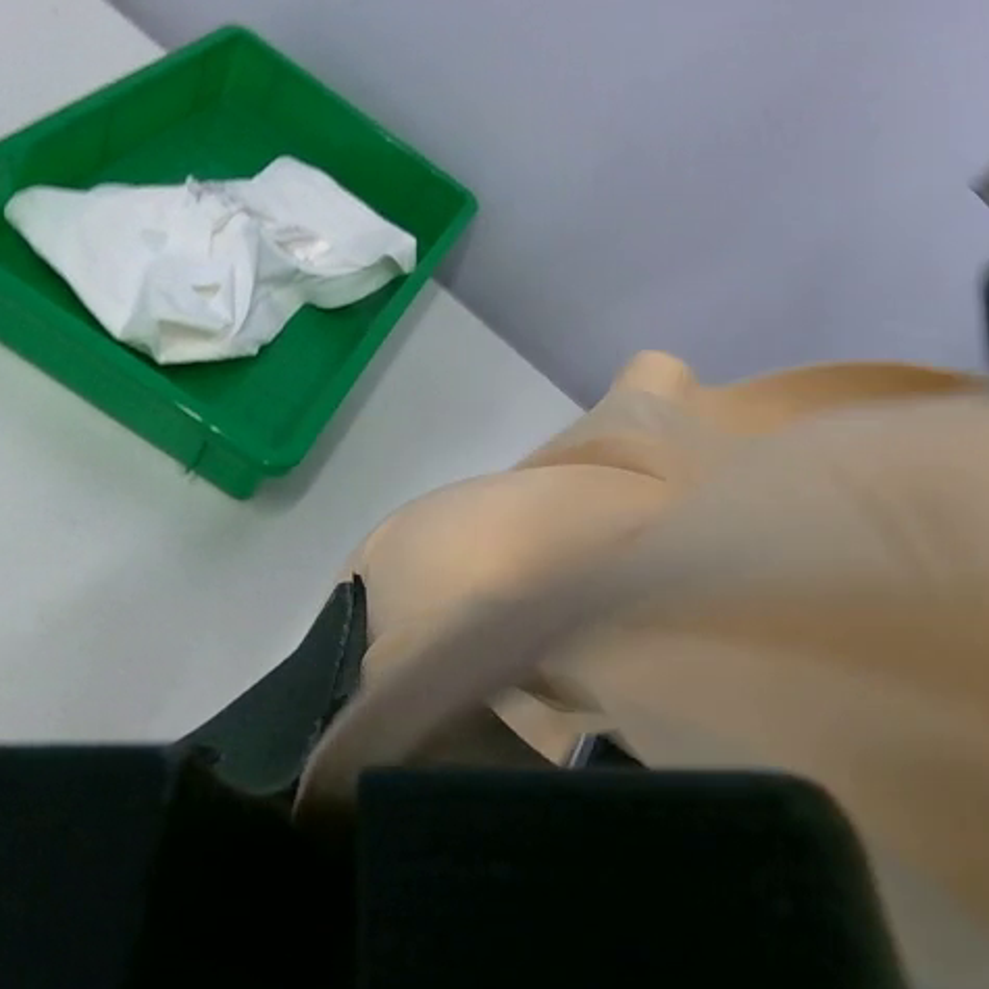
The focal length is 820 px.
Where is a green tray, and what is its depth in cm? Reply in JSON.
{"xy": [223, 105], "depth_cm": 67.6}
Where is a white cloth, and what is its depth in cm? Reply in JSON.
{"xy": [192, 269], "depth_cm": 52.3}
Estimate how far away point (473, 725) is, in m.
0.084
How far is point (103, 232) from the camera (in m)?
0.498
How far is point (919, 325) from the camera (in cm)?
59.7
